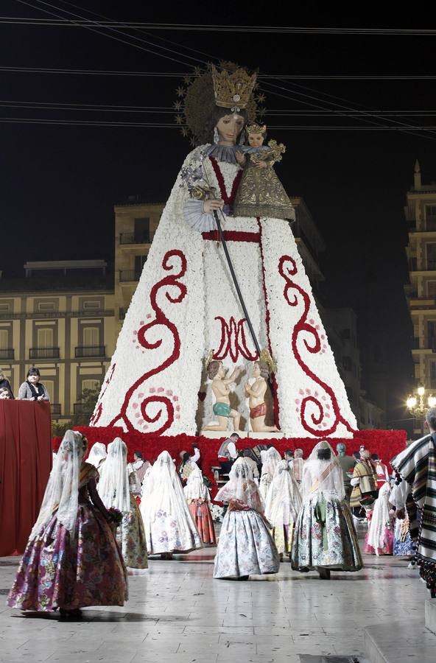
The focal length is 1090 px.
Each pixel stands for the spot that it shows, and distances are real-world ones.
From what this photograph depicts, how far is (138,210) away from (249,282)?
1037 inches

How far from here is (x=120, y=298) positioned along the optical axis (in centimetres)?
5222

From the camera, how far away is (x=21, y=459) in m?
14.3

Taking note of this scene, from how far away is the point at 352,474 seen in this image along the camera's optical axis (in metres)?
19.7

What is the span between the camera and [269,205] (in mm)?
26891

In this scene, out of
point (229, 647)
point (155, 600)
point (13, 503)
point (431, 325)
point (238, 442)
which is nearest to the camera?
point (229, 647)

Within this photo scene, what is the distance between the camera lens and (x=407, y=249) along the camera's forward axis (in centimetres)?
5312

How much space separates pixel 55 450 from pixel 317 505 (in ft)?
35.5

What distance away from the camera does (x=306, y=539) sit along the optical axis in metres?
12.7

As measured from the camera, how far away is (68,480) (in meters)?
9.33

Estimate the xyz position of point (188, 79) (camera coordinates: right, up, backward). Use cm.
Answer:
(-76, 641, -2769)

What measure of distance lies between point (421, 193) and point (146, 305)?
28249mm

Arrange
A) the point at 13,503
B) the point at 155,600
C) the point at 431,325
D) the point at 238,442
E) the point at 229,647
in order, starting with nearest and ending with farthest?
the point at 229,647
the point at 155,600
the point at 13,503
the point at 238,442
the point at 431,325

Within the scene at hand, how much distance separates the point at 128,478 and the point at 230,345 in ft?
43.6

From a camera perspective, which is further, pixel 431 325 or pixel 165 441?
pixel 431 325

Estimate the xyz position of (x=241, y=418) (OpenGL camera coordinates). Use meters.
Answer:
(0.58, -2.13, -26.53)

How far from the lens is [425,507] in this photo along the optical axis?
7.67 metres

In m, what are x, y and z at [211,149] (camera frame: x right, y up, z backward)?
(-0.16, 4.52, -27.11)

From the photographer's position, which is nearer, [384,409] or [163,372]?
[163,372]

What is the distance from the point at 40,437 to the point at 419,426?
3610cm

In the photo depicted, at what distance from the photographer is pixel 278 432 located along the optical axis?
25688 mm

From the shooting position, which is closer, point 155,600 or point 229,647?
point 229,647

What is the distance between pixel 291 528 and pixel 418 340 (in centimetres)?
3702
